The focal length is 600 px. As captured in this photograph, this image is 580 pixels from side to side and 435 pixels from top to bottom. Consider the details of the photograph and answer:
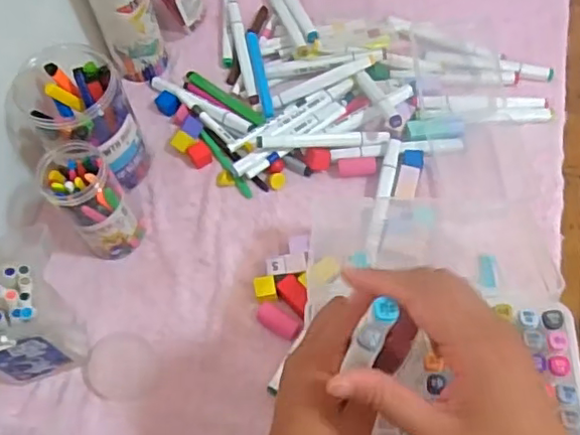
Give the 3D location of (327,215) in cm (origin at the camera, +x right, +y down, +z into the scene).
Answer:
(4.0, -0.2, 63.1)

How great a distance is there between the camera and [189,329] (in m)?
0.58

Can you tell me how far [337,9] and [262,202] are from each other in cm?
31.6

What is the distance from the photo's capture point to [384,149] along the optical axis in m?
0.65

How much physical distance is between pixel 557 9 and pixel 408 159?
0.31 metres

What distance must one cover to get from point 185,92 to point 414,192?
290mm

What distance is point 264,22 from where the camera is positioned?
773 millimetres

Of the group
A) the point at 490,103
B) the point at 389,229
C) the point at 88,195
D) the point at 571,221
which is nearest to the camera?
the point at 88,195

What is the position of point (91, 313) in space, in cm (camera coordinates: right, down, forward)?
(-19.8, 9.6, 59.6)

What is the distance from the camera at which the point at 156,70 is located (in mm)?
740

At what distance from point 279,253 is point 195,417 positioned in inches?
7.00

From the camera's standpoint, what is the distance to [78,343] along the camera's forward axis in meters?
0.56

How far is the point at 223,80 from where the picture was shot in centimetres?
73.1

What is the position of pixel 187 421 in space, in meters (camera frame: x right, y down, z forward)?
(-0.092, 0.183, 0.539)

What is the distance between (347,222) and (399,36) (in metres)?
0.24

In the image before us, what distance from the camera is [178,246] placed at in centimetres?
62.5

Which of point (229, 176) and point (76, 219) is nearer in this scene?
point (76, 219)

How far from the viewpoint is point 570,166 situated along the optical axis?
126.5cm

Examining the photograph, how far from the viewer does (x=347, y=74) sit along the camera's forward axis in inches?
27.37

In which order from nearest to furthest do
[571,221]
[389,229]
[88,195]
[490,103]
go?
[88,195] → [389,229] → [490,103] → [571,221]

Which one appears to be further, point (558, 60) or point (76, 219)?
point (558, 60)

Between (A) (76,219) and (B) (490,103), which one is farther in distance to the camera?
(B) (490,103)

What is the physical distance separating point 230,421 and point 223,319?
0.10 meters
